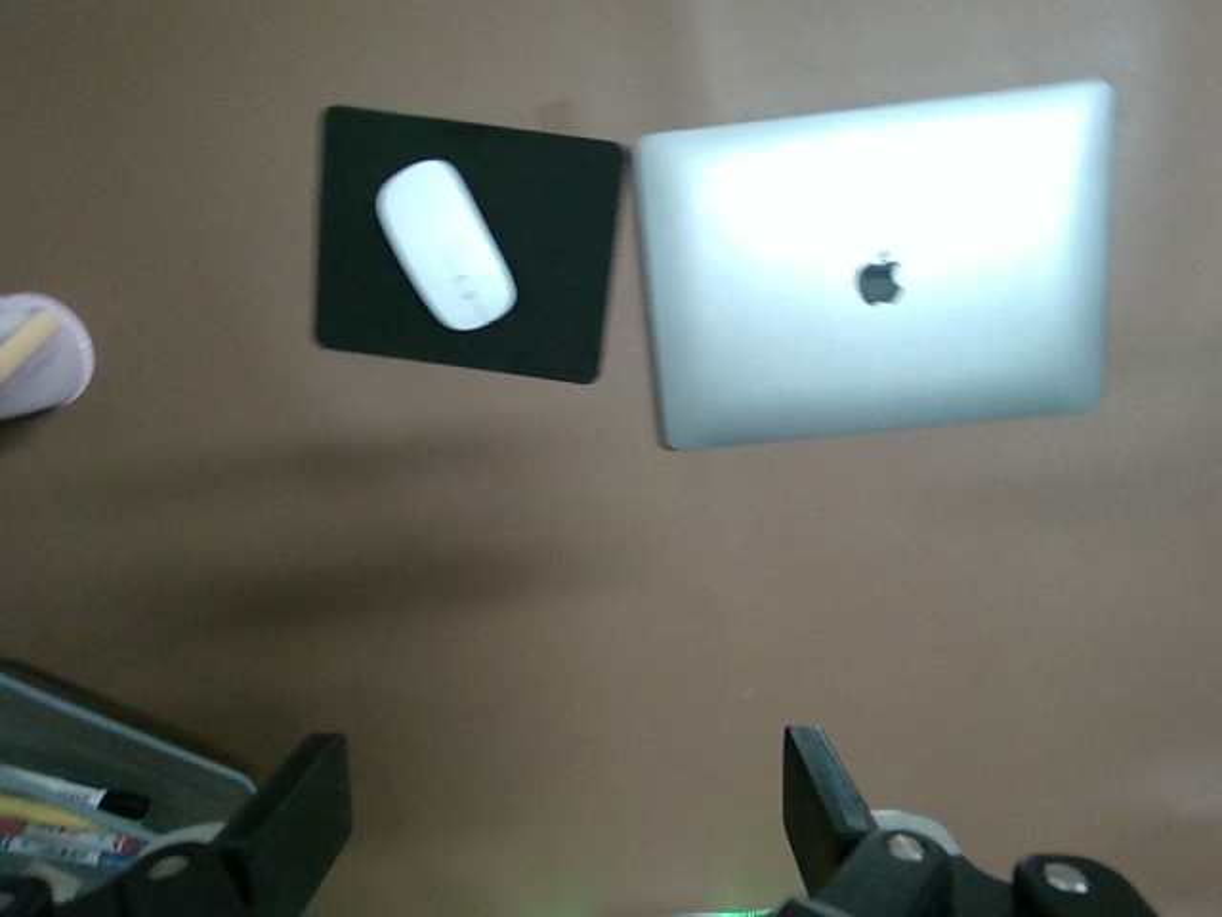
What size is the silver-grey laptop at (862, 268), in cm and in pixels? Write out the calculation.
True span ≈ 30.6 cm
Endpoints: (648, 291), (1107, 243)
Span in pixels = √((1107 - 648)² + (291 - 243)²) = 462 px
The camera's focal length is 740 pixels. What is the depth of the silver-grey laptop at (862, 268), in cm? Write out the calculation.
Distance = focal length · true span / span in pixels = 740 · 30.6 / 462 = 49.0 cm
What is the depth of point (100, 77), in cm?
48.8
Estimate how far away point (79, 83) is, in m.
0.49
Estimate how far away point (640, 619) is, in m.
0.57
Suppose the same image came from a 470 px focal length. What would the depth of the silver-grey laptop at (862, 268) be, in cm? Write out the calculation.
Distance = focal length · true span / span in pixels = 470 · 30.6 / 462 = 31.1 cm
